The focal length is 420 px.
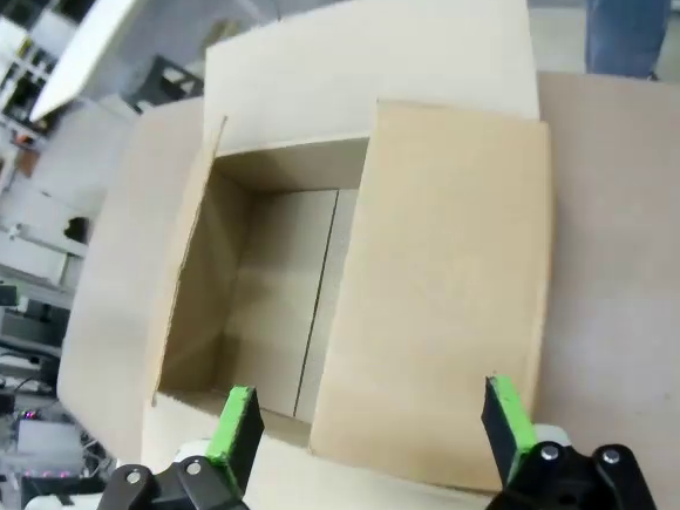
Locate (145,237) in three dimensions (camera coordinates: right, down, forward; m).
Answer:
(-0.303, -0.029, 0.616)

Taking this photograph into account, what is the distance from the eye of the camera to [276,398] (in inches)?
16.32

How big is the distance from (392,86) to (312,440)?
0.27 meters

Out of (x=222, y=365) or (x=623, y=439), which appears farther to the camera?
(x=222, y=365)

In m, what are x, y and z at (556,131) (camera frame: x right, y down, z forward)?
(0.205, -0.119, 0.357)

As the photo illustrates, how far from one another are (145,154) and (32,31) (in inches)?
179.75

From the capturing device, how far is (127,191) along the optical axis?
696 mm

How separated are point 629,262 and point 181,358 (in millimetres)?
441

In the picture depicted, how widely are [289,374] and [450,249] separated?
242 millimetres

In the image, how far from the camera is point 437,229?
0.818ft

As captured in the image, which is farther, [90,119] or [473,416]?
[90,119]

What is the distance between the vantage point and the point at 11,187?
361.9 centimetres

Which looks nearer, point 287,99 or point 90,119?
point 287,99

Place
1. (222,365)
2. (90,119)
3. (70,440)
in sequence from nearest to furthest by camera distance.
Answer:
(222,365) → (70,440) → (90,119)

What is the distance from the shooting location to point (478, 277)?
23.7cm

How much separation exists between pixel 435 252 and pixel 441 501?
6.05 inches

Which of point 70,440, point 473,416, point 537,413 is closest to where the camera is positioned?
point 473,416

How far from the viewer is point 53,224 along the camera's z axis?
101.96 inches

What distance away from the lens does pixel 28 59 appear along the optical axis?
11.280ft

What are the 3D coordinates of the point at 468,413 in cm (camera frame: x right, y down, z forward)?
(7.2, 8.9, 21.9)

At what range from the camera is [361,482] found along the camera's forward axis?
24.9 centimetres

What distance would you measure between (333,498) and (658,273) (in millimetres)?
306

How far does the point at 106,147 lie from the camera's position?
2.48 m
